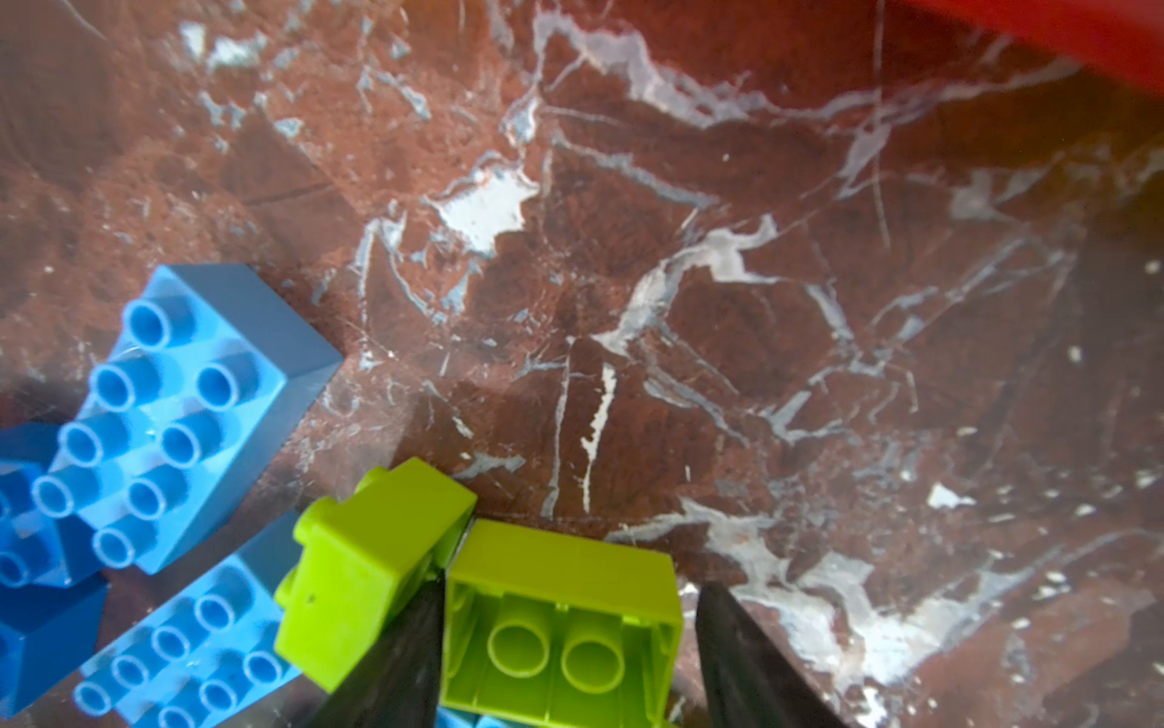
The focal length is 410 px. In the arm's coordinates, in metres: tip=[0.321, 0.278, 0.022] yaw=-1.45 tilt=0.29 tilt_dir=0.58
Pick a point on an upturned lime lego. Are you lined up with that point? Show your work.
Upturned lime lego: at (561, 568)
Spot straight below the gripper: (562, 601)
Error right in the picture ≈ 0.000 m
Error up in the picture ≈ 0.012 m
Picture right, in the arm's axes = (cos(yaw), sin(yaw)) = (cos(-1.45), sin(-1.45)) = (0.121, -0.993)
Picture up, in the arm's axes = (-sin(yaw), cos(yaw)) = (0.993, 0.121)
Move = error right * picture right + error up * picture up = 0.000 * (0.121, -0.993) + 0.012 * (0.993, 0.121) = (0.012, 0.001) m
Target = tip + move = (0.321, 0.278) + (0.012, 0.001) = (0.333, 0.279) m
Distance to move = sqrt(0.012^2 + 0.001^2) = 0.012 m
Lined up (within 0.02 m)? 0.012 < 0.02, so yes
